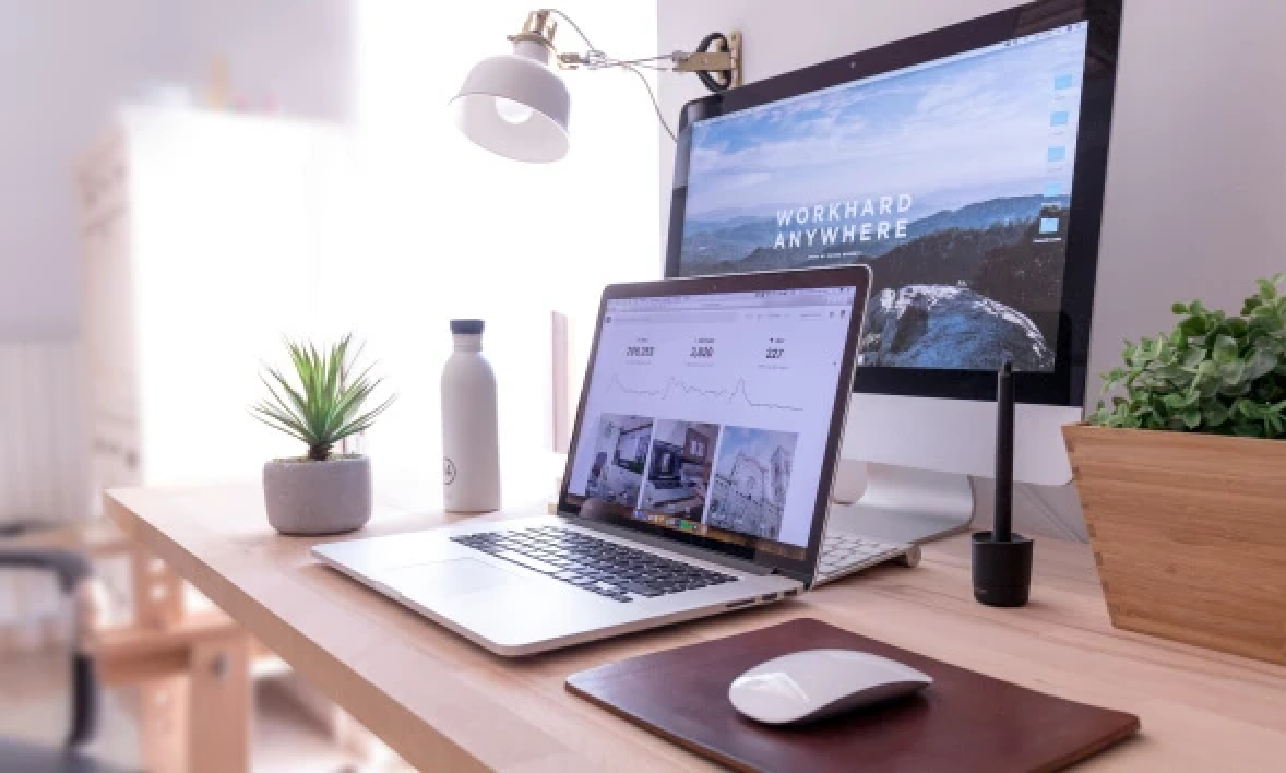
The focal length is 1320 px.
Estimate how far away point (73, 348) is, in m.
1.528
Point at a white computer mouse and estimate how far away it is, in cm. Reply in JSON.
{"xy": [819, 684], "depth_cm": 72.2}
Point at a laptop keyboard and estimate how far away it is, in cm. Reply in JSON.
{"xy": [592, 562], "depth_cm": 101.4}
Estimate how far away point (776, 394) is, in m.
1.026
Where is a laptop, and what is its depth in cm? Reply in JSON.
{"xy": [662, 472], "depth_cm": 110.2}
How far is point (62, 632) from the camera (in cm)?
158.9
